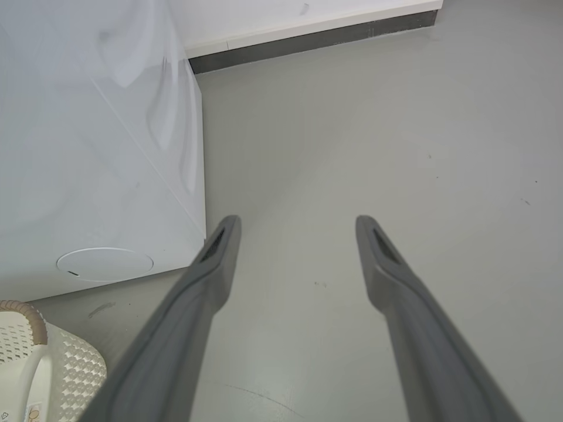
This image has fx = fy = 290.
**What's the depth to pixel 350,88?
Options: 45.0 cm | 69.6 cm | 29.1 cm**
69.6 cm

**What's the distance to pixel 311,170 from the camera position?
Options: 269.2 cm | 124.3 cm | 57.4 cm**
57.4 cm

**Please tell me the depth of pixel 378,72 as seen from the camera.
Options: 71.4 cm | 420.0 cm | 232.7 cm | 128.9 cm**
71.4 cm

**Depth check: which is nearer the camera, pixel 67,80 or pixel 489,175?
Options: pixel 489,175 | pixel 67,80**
pixel 67,80

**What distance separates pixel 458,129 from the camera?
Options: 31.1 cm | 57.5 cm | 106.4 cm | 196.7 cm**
57.5 cm

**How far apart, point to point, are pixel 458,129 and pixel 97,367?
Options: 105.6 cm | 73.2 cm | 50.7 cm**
73.2 cm

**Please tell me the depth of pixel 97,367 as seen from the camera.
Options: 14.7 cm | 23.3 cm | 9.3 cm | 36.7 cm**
36.7 cm

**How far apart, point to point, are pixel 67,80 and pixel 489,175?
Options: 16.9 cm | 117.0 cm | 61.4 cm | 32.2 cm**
61.4 cm

